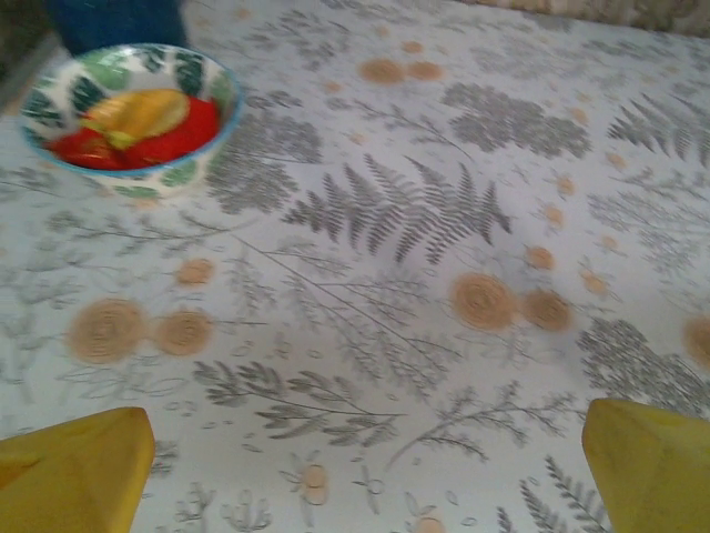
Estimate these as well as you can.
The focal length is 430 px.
Q1. Could you tell me how far to the left or right the dark blue mug is from the fingers? Reply in plain English.
A1. Around 17.3 cm to the left.

Q2. Could you tell me how far to the left or right the small round bowl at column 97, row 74 is from the fingers? Reply in plain English.
A2. Around 17.4 cm to the left.

Q3. up or down, end-effector frame, gripper line to the small round bowl, how far
Reply in plain English.
A3. Looks like 6.3 cm up.

Q4. what's the forward distance to the dark blue mug from the fingertips along the approach axis
Reply in plain English.
A4. 24.2 cm in the pointing direction.

